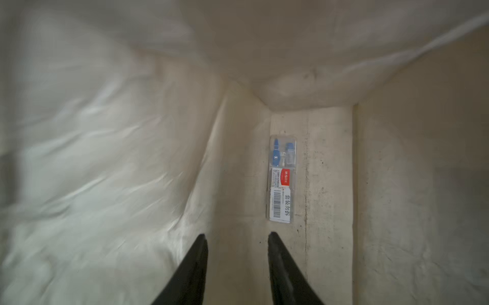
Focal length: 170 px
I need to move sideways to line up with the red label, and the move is 2.8 inches to the right.
